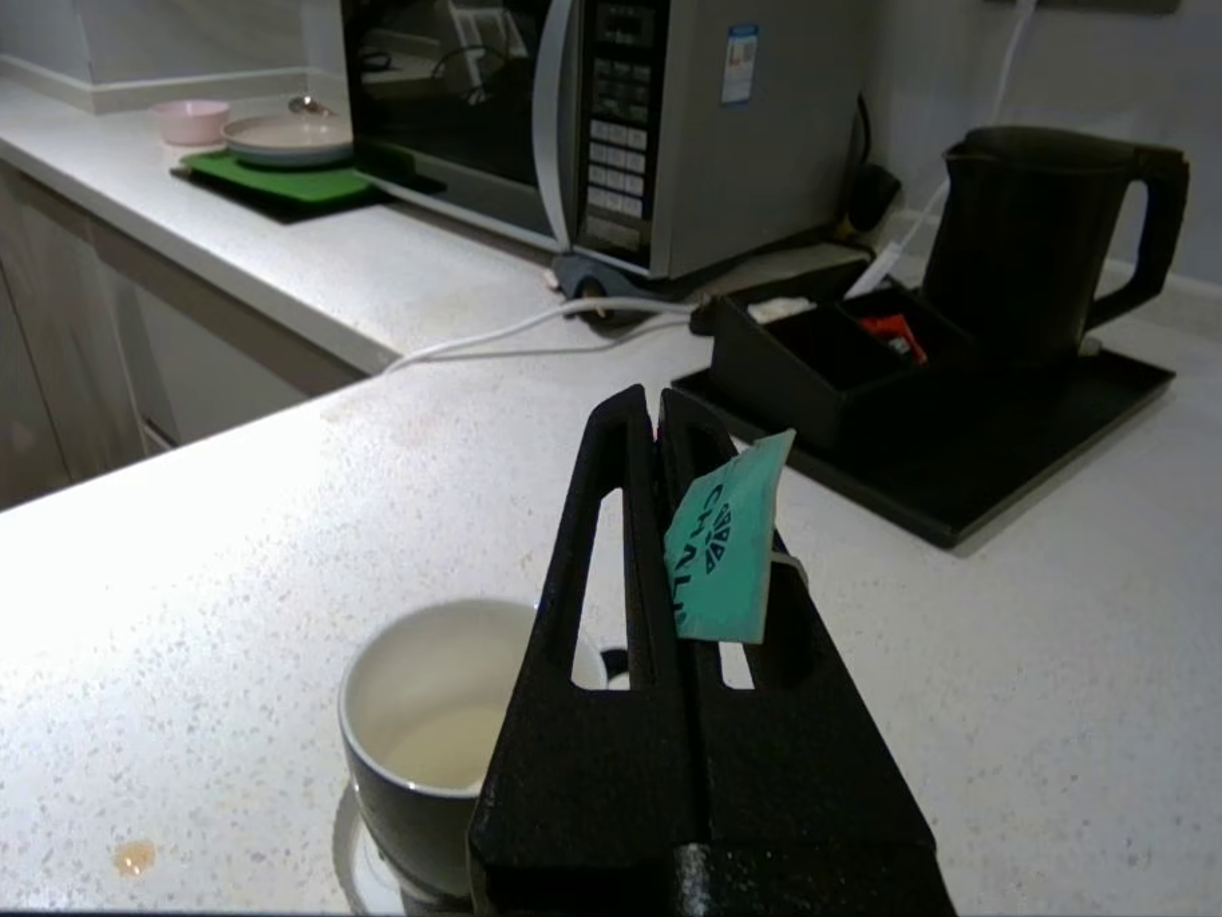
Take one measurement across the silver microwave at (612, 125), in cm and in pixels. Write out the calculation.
Real size ≈ 56.6 cm
Edge pixels: (354, 125), (853, 125)
Apparent size = 853 - 354 = 499 px
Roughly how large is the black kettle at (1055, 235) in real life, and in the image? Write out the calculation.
Real size ≈ 17.1 cm
Edge pixels: (1033, 364), (1074, 133)
Apparent size = √((1074 - 1033)² + (364 - 133)²) = 235 px
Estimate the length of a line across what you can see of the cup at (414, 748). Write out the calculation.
Real size ≈ 9.4 cm
Edge pixels: (388, 863), (449, 604)
Apparent size = √((449 - 388)² + (863 - 604)²) = 266 px
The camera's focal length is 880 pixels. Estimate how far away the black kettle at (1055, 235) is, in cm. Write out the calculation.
Depth = focal length × real size / apparent size = 880 × 17.1 / 235 = 64.0 cm
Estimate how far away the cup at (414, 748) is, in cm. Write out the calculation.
Depth = focal length × real size / apparent size = 880 × 9.4 / 266 = 31.1 cm
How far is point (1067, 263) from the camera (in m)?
0.64
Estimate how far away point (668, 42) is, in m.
0.70
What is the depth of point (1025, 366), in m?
0.68
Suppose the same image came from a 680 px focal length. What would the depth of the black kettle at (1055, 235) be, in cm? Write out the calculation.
Depth = focal length × real size / apparent size = 680 × 17.1 / 235 = 49.5 cm
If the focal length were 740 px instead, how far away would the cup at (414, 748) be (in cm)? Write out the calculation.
Depth = focal length × real size / apparent size = 740 × 9.4 / 266 = 26.2 cm
